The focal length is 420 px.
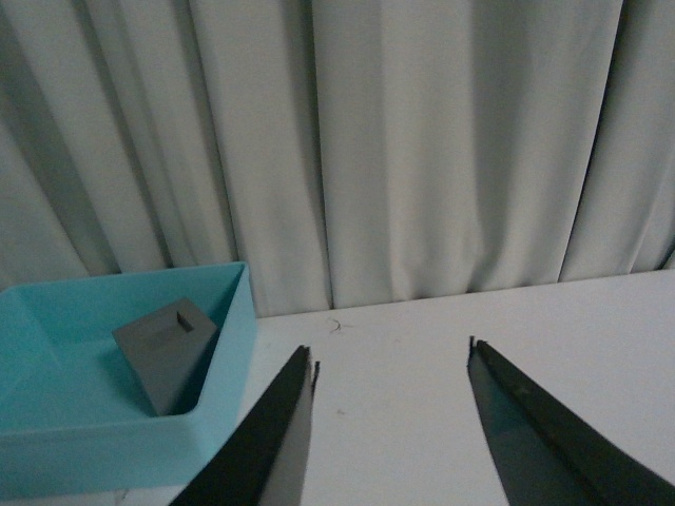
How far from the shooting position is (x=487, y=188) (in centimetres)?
50.3

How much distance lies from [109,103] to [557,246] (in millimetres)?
550

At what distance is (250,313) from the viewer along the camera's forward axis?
1.737 feet

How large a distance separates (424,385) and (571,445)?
414mm

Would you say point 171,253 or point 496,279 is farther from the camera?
point 496,279

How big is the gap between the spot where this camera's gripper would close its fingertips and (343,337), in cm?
44.5

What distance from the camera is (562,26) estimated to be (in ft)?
1.297

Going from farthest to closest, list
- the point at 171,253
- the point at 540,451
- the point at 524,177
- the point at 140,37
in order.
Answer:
the point at 171,253, the point at 524,177, the point at 140,37, the point at 540,451

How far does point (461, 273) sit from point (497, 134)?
0.191 meters

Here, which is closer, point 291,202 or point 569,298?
point 291,202

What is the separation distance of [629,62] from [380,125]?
10.11 inches

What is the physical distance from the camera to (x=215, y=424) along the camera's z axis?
14.68 inches

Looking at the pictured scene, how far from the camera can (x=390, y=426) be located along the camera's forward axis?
1.374 feet

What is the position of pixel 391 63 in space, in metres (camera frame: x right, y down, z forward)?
(0.052, -0.189, 0.407)

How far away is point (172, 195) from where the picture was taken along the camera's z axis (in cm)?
47.2

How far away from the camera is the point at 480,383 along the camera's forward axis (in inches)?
3.60

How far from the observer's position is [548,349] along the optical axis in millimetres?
485

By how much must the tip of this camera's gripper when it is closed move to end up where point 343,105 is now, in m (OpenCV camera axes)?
(-0.003, -0.175, 0.321)

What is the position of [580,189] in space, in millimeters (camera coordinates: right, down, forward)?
(288, -82, 496)

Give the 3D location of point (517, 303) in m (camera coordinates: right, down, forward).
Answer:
(0.240, 0.061, 0.561)

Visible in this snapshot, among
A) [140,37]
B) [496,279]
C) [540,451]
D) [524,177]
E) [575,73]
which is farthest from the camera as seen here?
[496,279]

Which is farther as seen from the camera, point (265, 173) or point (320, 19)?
point (265, 173)

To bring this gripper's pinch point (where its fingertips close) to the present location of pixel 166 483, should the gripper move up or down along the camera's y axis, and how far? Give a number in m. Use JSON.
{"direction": "down", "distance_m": 0.184}

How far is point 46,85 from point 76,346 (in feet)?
1.125

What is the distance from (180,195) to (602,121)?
18.69 inches

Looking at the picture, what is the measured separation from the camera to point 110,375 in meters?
0.516

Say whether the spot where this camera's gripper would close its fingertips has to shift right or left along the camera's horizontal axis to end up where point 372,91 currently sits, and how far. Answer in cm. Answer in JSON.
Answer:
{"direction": "right", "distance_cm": 2.6}
